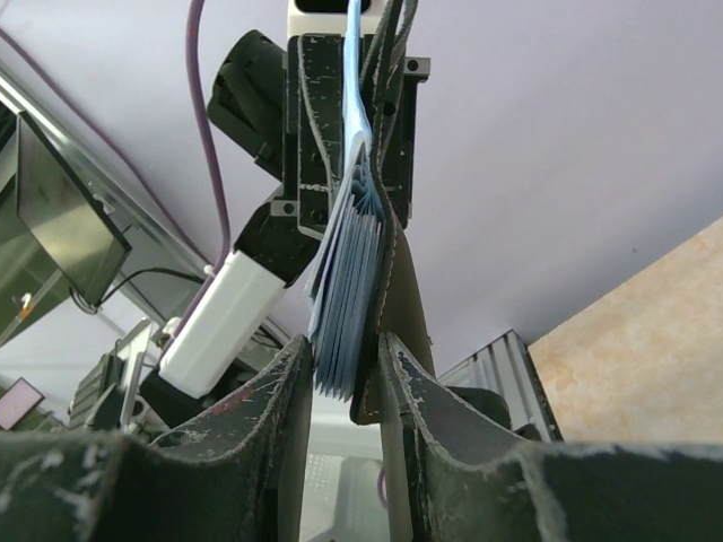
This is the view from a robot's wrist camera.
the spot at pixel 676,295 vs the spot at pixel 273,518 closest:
spot at pixel 273,518
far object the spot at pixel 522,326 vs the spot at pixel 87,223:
spot at pixel 522,326
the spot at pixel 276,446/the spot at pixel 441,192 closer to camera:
spot at pixel 276,446
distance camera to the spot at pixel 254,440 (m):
0.071
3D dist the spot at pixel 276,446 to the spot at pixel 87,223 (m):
0.655
